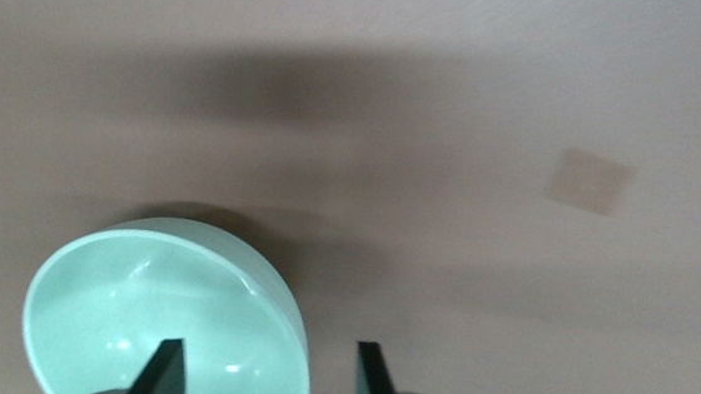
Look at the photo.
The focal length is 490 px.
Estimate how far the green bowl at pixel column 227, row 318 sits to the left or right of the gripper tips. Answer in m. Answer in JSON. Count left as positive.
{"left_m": 0.03}
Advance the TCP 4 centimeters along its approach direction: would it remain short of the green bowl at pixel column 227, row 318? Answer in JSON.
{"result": true}
